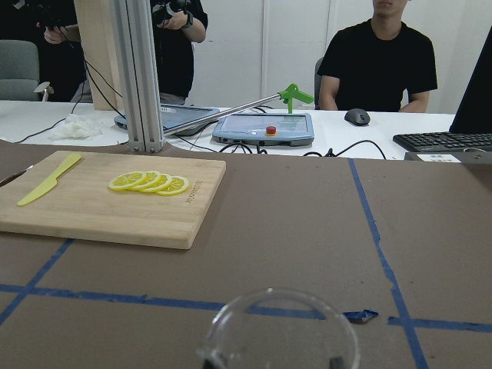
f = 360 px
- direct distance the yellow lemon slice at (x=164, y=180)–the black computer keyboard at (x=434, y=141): 80.2cm
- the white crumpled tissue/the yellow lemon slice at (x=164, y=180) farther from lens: the white crumpled tissue
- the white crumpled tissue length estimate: 14.2cm
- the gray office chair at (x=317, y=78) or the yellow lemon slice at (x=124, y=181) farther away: the gray office chair
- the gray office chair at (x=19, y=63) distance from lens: 232.6cm
